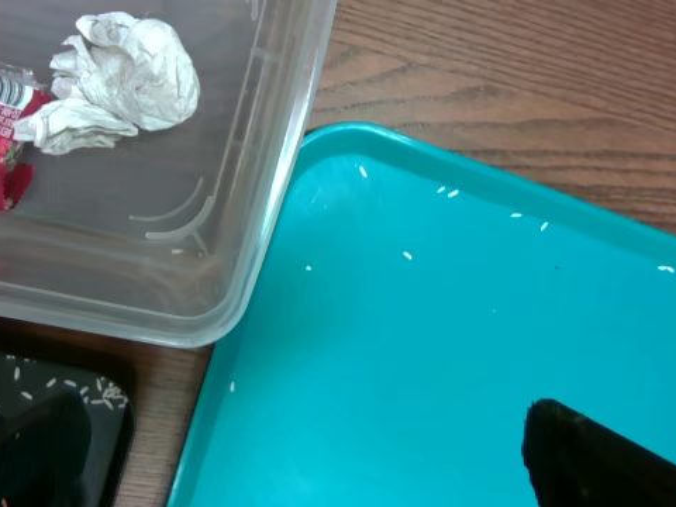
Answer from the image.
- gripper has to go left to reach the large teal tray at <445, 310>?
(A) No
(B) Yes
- A
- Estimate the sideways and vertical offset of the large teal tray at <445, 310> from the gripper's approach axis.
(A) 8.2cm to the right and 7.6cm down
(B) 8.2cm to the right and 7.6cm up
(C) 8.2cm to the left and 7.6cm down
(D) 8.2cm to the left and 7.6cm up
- A
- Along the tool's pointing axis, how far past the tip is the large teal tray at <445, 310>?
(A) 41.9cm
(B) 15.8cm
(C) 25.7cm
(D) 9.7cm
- B
